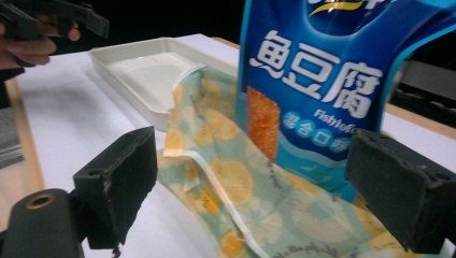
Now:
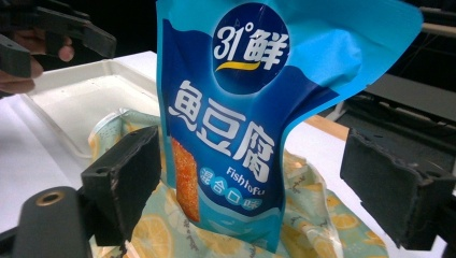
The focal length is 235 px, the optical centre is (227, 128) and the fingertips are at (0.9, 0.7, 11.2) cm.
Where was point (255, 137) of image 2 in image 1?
[352, 76]
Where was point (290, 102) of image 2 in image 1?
[403, 32]
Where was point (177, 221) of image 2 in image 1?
[260, 163]
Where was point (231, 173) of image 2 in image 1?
[320, 115]
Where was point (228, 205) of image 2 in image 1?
[313, 148]
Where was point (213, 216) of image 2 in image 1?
[292, 163]
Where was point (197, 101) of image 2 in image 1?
[284, 49]
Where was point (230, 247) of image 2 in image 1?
[313, 189]
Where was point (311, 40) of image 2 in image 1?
out of view
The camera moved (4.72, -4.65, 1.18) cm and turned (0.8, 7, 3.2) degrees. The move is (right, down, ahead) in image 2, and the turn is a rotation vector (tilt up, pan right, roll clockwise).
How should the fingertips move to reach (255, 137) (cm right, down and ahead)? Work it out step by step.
Same point in image 1: (352, 76)
Lens distortion: small
Corrected for the turn = (352, 76) rotated by (-0.8, -7, -3.2) degrees = (314, 76)
Parallax in y = 76 − 137 = -61 px
Pixels from centre = 76 − 128 = -52 px
Depth = (focal length × move down − pixels from centre × move ahead) / parallax = (235 × (-4.65) − (-52) × 1.18) / (-61) = (-1092.75 − (-61.36)) / (-61) = -1031.39 / (-61) = 16.9 cm
Right of the camera = (x − centre x) × depth / focal length = (255 − 227) × 16.9 / 235 = 2.0 cm
Down from the camera = (y − centre y) × depth / focal length = (137 − 128) × 16.9 / 235 = 0.6 cm
From the fingertips = (right, down, depth) − fingertips = (2.0, 0.6, 16.9) − (0.9, 0.7, 11.2) = (1.1, -0.1, 5.7) cm
Between the fingers? no
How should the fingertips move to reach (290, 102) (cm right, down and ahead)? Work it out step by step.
Same point in image 1: (403, 32)
Lens distortion: small
Corrected for the turn = (403, 32) rotated by (-0.8, -7, -3.2) degrees = (356, 35)
Parallax in y = 35 − 102 = -67 px
Pixels from centre = 35 − 128 = -93 px
Depth = (focal length × move down − pixels from centre × move ahead) / parallax = (235 × (-4.65) − (-93) × 1.18) / (-67) = (-1092.75 − (-109.74)) / (-67) = -983.01 / (-67) = 14.7 cm
Right of the camera = (x − centre x) × depth / focal length = (290 − 227) × 14.7 / 235 = 3.9 cm
Down from the camera = (y − centre y) × depth / focal length = (102 − 128) × 14.7 / 235 = -1.6 cm
From the fingertips = (right, down, depth) − fingertips = (3.9, -1.6, 14.7) − (0.9, 0.7, 11.2) = (3.0, -2.3, 3.5) cm
Between the fingers? no
